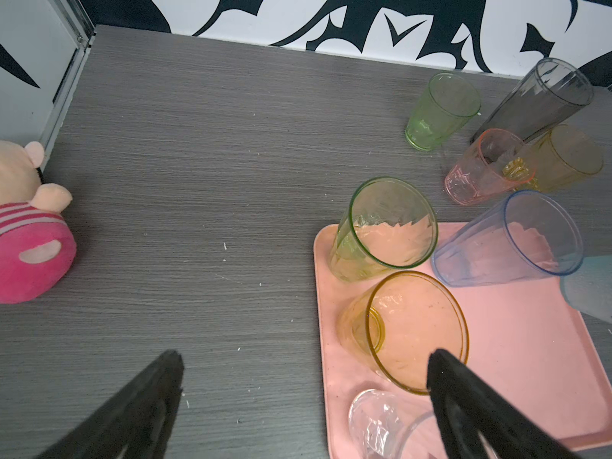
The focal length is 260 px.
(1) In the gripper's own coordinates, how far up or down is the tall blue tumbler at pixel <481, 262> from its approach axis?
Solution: You'd move 3.2 in down.
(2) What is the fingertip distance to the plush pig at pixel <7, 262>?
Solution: 12.1 in away.
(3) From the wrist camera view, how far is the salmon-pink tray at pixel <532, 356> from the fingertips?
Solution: 16.3 in.
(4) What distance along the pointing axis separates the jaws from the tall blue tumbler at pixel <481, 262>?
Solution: 6.8 in along the approach axis.
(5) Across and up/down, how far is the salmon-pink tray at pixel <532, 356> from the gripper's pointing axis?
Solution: It's 12.3 in right and 8.6 in down in the gripper's frame.
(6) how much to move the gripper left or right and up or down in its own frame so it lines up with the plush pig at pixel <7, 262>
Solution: The alignment correction needed for the plush pig at pixel <7, 262> in the gripper's frame is 10.7 in left and 2.0 in down.
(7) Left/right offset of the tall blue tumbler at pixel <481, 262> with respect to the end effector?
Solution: Around 8.0 in right.
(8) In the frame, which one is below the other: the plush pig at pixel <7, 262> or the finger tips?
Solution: In the frame, the finger tips are below the plush pig at pixel <7, 262>.
